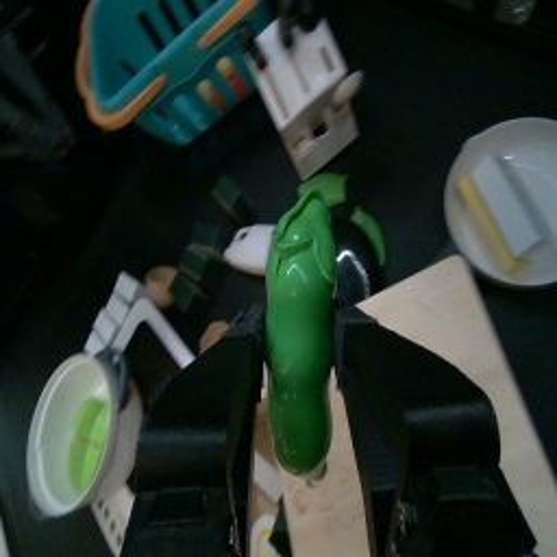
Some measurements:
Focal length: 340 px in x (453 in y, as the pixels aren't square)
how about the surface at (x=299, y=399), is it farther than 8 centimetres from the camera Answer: Yes
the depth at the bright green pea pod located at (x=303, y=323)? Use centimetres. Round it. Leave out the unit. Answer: 12
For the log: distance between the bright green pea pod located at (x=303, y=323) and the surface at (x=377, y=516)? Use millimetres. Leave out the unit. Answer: 50
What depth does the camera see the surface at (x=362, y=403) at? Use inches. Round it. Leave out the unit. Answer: 5
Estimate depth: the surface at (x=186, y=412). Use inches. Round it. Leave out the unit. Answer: 3
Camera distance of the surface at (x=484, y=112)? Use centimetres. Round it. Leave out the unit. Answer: 34
